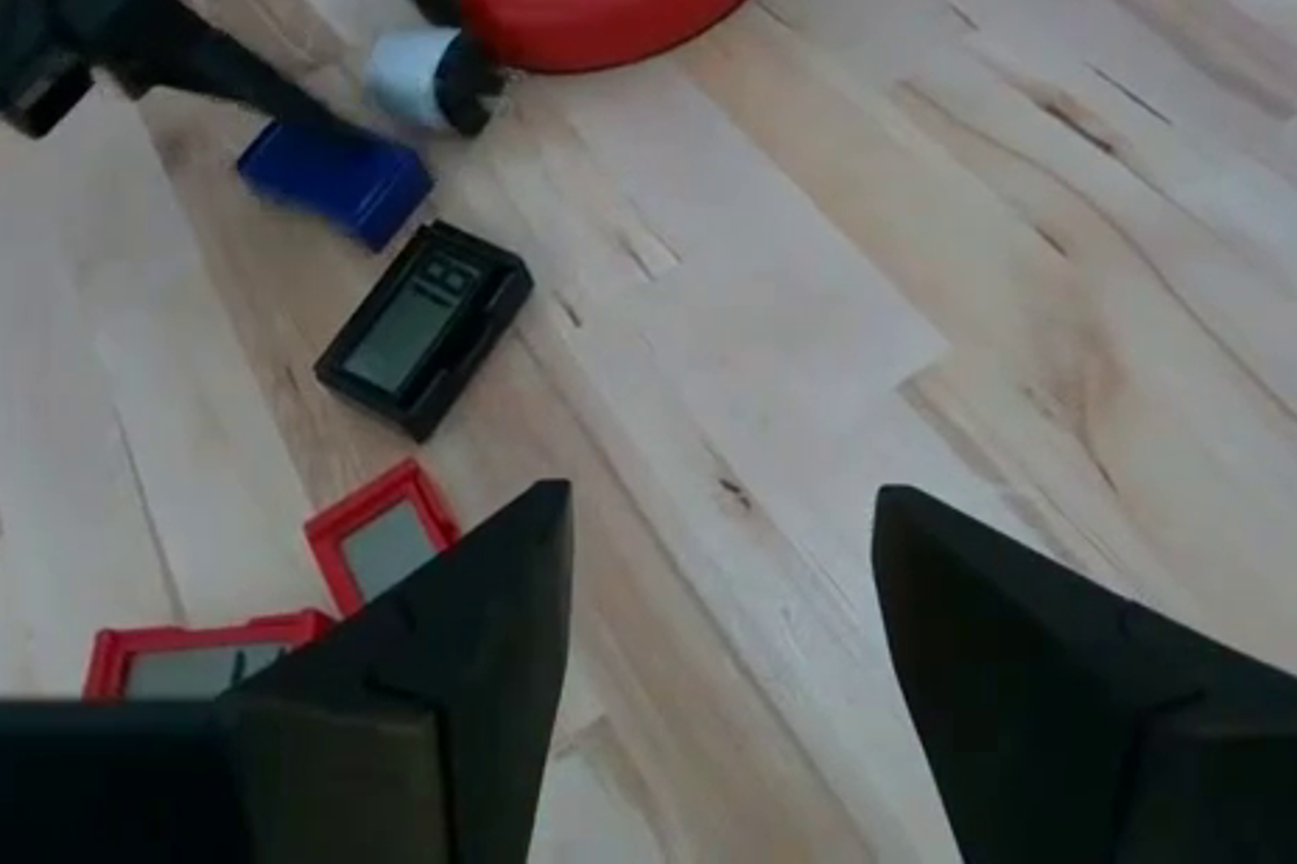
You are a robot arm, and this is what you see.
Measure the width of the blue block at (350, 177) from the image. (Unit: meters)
About 0.028 meters.
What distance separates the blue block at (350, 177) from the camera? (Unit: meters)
About 0.297 meters.
